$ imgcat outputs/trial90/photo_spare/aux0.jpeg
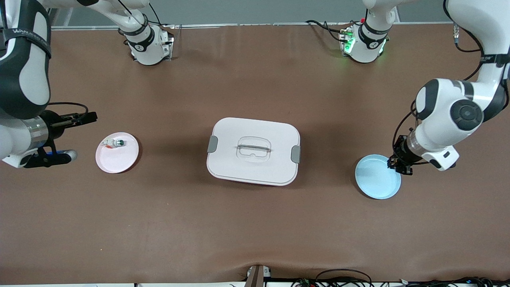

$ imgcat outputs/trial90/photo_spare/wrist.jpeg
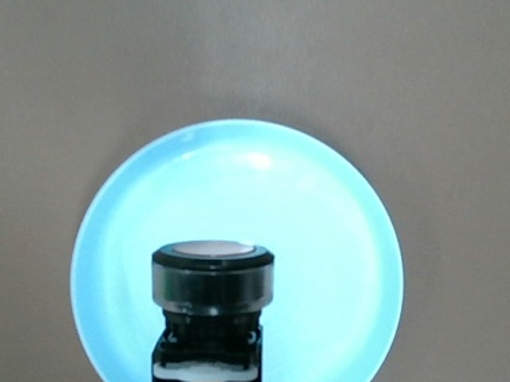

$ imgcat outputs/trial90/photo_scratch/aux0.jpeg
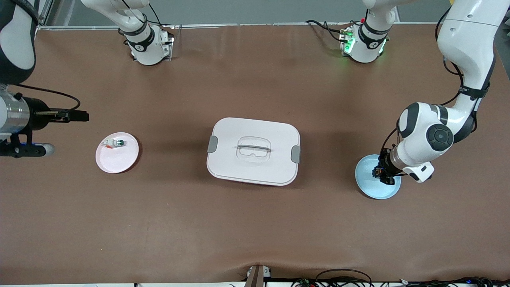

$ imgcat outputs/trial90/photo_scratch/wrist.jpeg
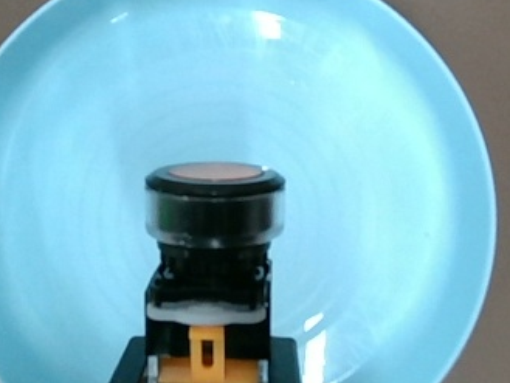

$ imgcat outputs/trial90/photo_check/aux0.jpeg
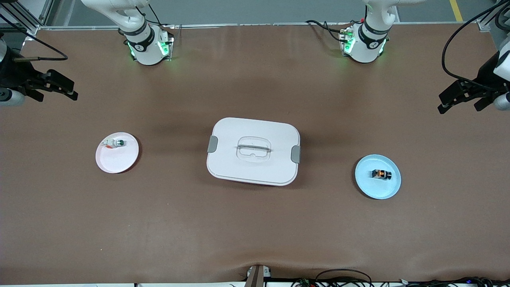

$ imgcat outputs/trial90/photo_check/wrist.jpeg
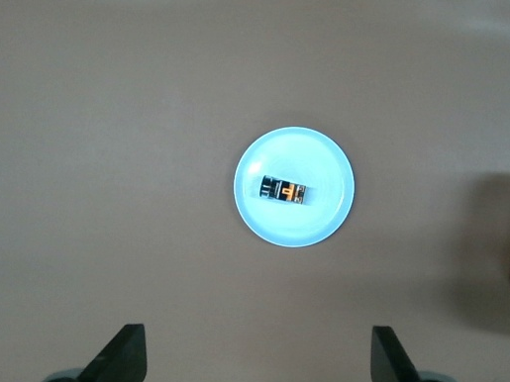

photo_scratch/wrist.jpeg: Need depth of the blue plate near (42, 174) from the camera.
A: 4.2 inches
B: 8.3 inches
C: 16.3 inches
B: 8.3 inches
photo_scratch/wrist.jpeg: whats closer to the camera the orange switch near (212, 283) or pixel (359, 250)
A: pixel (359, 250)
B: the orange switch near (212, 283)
B: the orange switch near (212, 283)
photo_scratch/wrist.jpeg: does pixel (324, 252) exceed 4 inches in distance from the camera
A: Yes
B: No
A: Yes
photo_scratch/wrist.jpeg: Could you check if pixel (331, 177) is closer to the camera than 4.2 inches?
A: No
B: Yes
A: No
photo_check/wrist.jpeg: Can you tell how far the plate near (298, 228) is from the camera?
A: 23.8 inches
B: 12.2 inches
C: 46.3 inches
A: 23.8 inches
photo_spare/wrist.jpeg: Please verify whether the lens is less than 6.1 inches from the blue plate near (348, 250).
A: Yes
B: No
B: No
